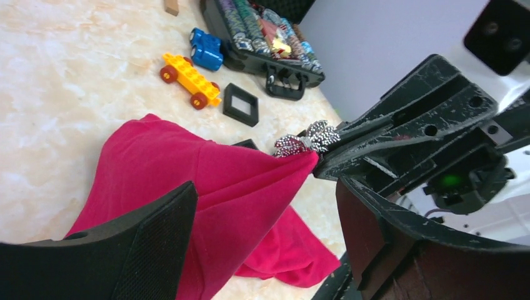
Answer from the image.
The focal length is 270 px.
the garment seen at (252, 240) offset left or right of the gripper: left: 0.4 inches
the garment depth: 5.7 inches
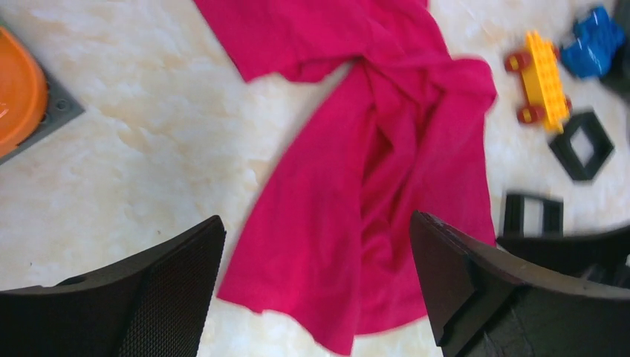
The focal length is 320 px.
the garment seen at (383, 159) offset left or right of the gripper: right: 2.4 inches
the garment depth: 12.3 inches
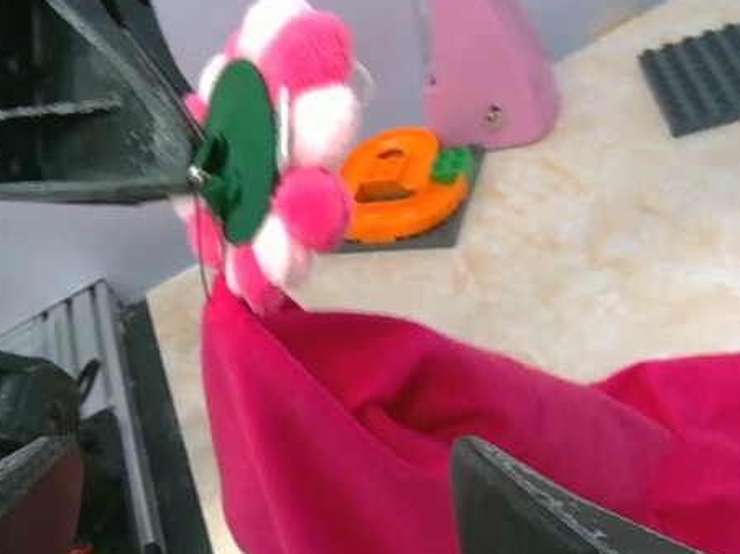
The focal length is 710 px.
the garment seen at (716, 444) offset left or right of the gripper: right: 8.9 inches
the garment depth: 14.1 inches
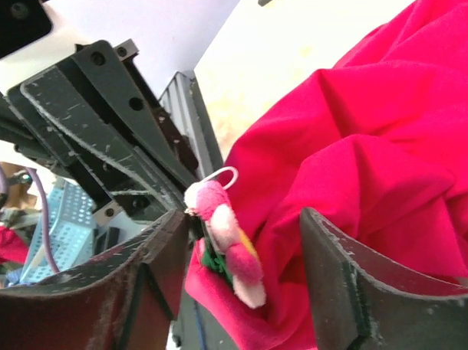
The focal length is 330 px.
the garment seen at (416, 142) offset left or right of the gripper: right: 4.5 inches
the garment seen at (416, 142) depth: 8.7 inches
